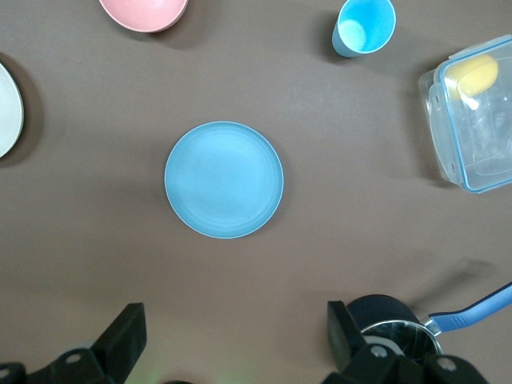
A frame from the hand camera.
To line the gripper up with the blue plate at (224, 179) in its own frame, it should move 44 millimeters to the left and 40 millimeters up.
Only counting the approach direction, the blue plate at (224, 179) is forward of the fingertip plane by 381 millimeters.
